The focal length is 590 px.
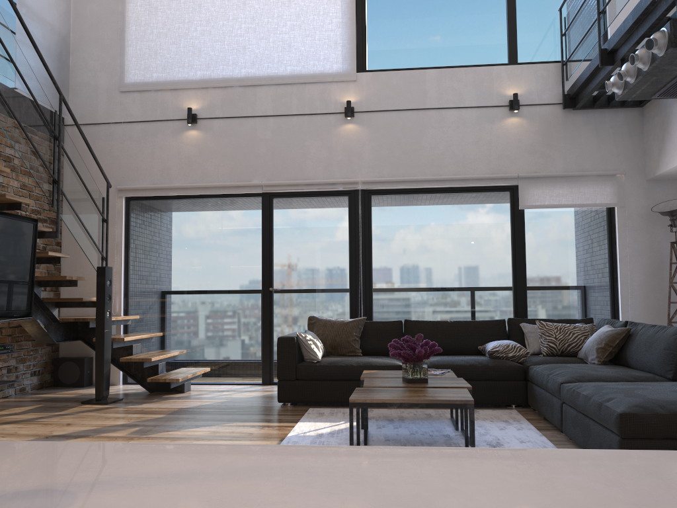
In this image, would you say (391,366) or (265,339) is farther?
(265,339)

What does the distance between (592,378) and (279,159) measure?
3.84m

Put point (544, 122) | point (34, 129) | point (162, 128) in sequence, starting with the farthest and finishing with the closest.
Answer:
point (162, 128)
point (544, 122)
point (34, 129)

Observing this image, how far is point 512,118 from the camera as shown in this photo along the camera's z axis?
605 cm

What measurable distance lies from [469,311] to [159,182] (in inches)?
142

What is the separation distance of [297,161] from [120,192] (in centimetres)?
198

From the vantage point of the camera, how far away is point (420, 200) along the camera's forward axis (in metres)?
6.18

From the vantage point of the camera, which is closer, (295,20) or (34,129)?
(34,129)

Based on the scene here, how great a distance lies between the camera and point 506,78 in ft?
20.0

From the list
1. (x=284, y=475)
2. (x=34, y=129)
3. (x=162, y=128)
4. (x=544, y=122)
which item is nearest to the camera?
(x=284, y=475)

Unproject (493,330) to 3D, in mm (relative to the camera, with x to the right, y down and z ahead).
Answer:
(1439, 625, 5442)

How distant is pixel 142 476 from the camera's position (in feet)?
1.80

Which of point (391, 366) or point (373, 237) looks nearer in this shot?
point (391, 366)

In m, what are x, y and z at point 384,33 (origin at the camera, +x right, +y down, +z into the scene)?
(0.50, -2.47, 6.32)

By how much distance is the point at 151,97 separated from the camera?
21.2ft

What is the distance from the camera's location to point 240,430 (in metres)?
3.98

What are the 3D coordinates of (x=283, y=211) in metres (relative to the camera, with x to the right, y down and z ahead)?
(-0.59, -0.56, 6.32)

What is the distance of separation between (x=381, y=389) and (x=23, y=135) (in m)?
3.18

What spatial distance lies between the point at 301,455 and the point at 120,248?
6235mm

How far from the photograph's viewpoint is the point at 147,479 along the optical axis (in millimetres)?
537

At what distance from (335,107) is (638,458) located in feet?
19.6

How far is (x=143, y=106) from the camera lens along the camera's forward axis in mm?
6467

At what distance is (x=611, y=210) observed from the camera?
19.5 ft
